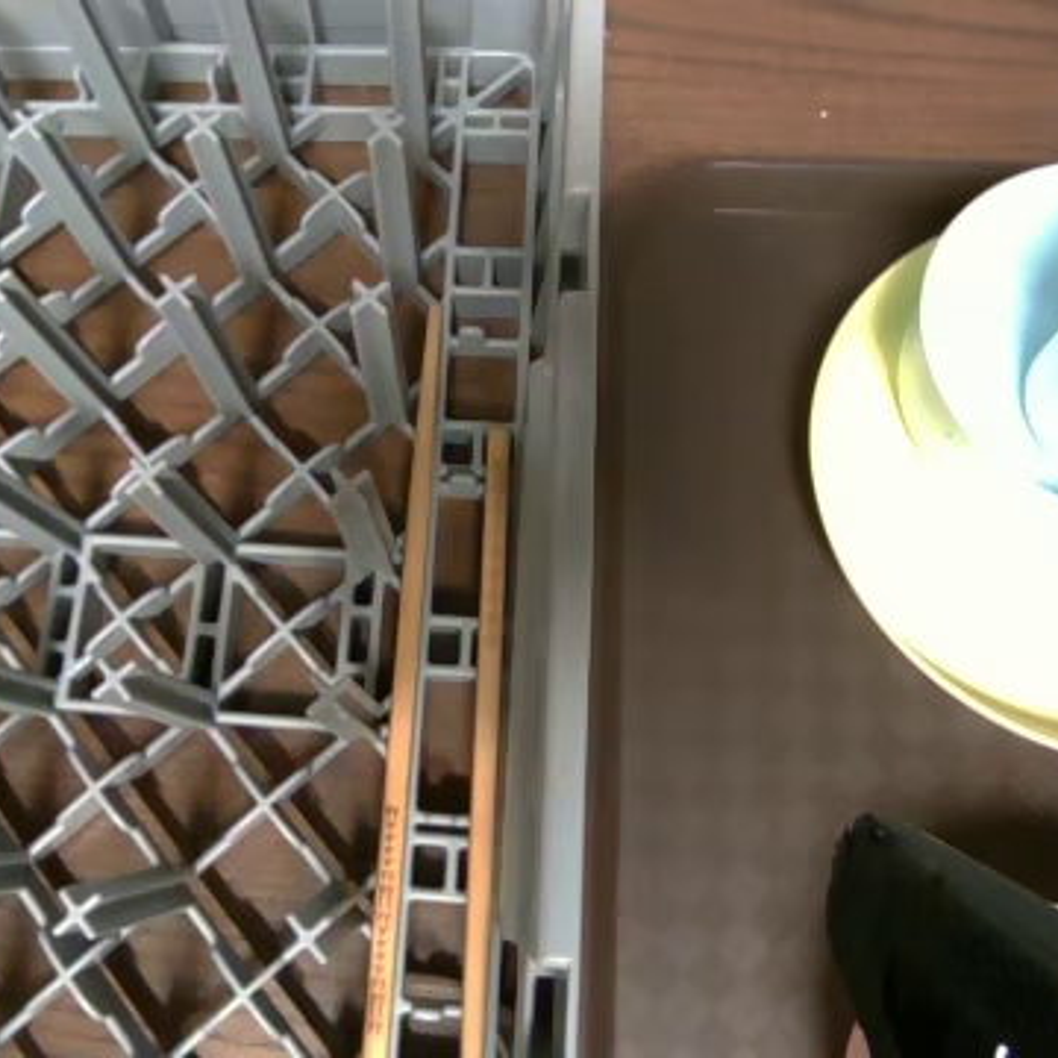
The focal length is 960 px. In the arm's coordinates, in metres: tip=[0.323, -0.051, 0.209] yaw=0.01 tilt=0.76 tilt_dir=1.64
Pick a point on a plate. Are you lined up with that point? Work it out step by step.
Plate: pixel (1021, 589)
Going straight down, the gripper lands at: (424, 843)
Error right in the image ≈ 0.193 m
Error up in the image ≈ 0.078 m
Image right, in the arm's axes = (cos(yaw), sin(yaw)) = (cos(0.01), sin(0.01)) = (1.000, 0.010)
Image up, in the arm's axes = (-sin(yaw), cos(yaw)) = (-0.010, 1.000)
Move = error right × image right + error up × image up = 0.193 × (1.000, 0.010) + 0.078 × (-0.010, 1.000) = (0.192, 0.080) m
New position = tip + move = (0.323, -0.051) + (0.192, 0.080) = (0.515, 0.029) m
Distance to move = √(0.192² + 0.080²) = 0.208 m
Lined up (within 0.02 m)? 0.208 ≥ 0.02, so no
